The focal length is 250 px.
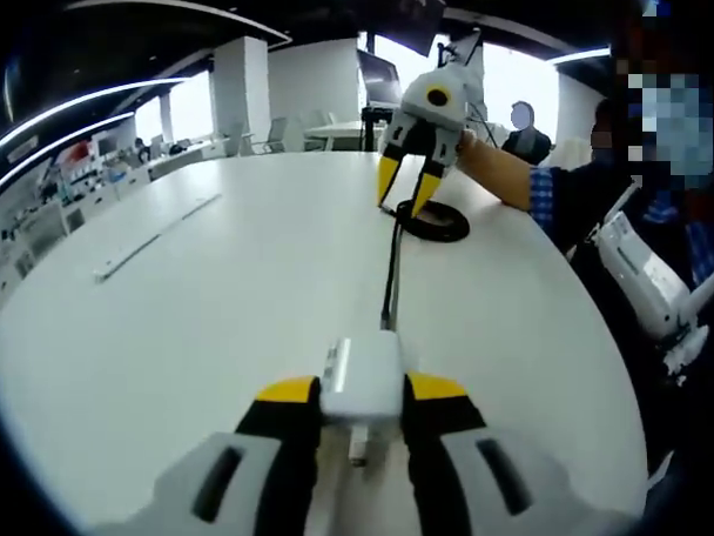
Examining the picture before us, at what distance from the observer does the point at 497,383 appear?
0.404 feet

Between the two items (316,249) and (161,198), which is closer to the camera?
(316,249)

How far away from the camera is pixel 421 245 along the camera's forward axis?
0.845ft

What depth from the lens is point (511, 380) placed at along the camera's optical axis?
12.3 centimetres

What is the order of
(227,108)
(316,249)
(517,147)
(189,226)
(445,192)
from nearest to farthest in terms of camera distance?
(316,249), (189,226), (445,192), (517,147), (227,108)

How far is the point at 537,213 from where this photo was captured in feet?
1.068

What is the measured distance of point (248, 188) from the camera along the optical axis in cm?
45.5

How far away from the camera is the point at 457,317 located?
0.563ft

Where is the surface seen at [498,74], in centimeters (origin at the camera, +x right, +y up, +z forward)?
(244.3, 327.5, 271.8)

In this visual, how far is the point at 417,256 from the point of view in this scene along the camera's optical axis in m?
0.240

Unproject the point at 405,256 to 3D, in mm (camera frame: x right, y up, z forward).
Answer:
(48, 11, 240)

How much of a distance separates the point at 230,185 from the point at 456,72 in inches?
19.70

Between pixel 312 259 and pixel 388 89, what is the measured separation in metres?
0.922

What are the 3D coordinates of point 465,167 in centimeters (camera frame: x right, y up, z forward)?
(18.2, 16.6, 36.0)

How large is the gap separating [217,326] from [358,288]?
11.7 cm

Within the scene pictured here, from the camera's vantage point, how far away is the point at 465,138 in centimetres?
31.8

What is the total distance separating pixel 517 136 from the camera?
1.519 metres

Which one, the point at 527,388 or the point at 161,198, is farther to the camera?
the point at 161,198

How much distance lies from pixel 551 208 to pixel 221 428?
478mm

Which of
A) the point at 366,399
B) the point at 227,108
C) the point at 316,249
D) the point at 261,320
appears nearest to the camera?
the point at 366,399

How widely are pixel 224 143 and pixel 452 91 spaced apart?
325.7 cm

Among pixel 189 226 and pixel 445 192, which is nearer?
pixel 189 226

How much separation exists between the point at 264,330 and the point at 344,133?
7.447 feet
